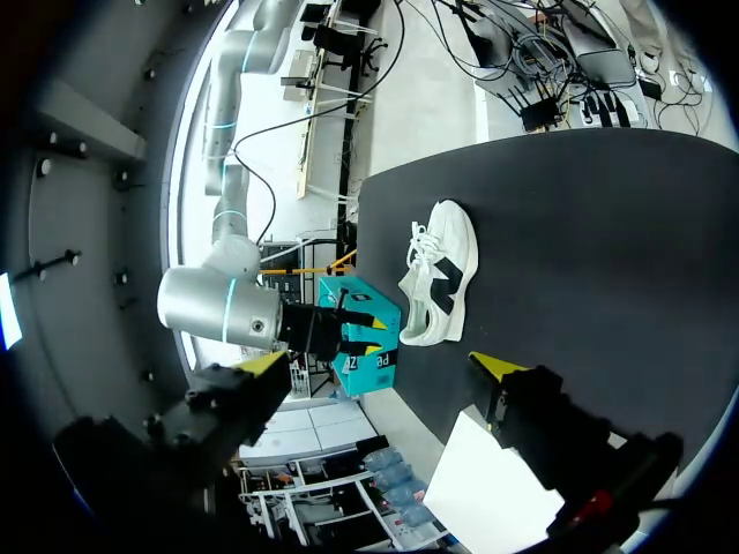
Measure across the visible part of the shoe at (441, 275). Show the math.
Physical size: about 11.7 cm
Opposite edges: (409, 268), (469, 282)
Apparent size = sqrt((469 - 409)^2 + (282 - 268)^2) = 62 px
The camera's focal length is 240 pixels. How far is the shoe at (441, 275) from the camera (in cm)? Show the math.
Depth = focal length * physical size / apparent size = 240 * 11.7 / 62 = 45.3 cm
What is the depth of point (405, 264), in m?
0.665
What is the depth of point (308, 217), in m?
3.347
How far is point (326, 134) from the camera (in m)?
3.249
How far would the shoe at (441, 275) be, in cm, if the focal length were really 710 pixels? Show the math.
Depth = focal length * physical size / apparent size = 710 * 11.7 / 62 = 134.0 cm
